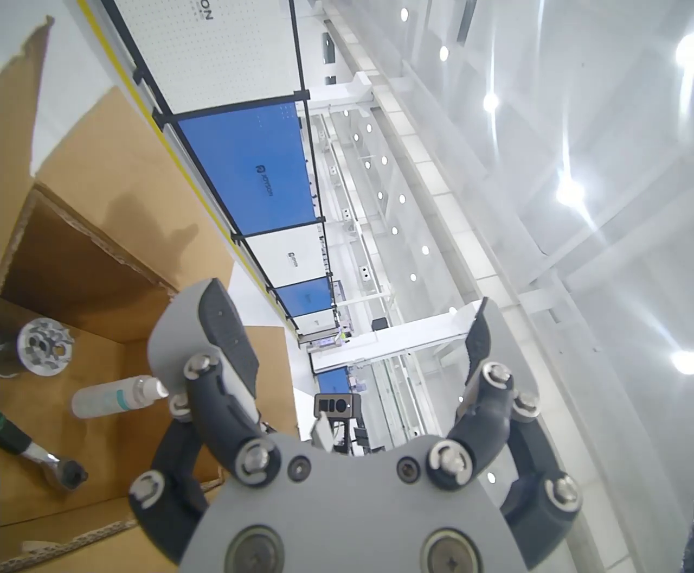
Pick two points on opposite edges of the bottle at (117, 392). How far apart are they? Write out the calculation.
True size ≈ 3.8 cm
Endpoints: (115, 381), (122, 412)
Size in pixels = sqrt((122 - 115)^2 + (412 - 381)^2) = 32 px
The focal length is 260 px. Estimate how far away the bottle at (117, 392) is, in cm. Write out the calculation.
Depth = focal length * true size / size in pixels = 260 * 3.8 / 32 = 30.9 cm
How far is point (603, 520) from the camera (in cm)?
346.0
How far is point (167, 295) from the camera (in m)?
0.32
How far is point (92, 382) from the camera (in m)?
0.33
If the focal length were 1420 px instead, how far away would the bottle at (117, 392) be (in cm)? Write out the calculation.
Depth = focal length * true size / size in pixels = 1420 * 3.8 / 32 = 168.6 cm
